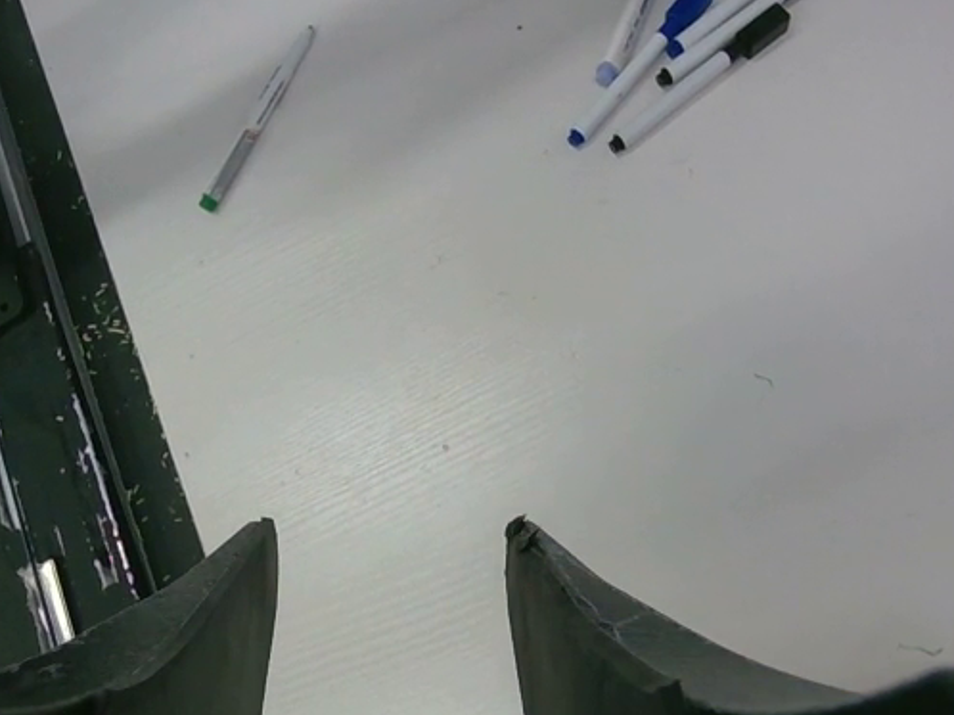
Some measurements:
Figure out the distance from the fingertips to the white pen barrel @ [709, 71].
0.354 m away.
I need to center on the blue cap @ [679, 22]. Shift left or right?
Right!
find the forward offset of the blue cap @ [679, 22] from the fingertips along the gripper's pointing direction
0.338 m.
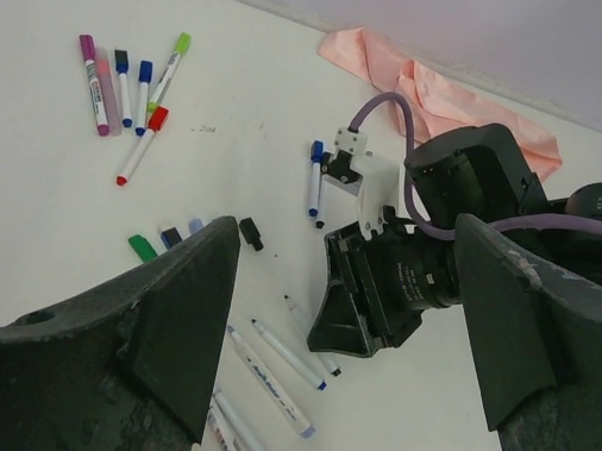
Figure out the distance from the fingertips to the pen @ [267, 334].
0.299 m away.
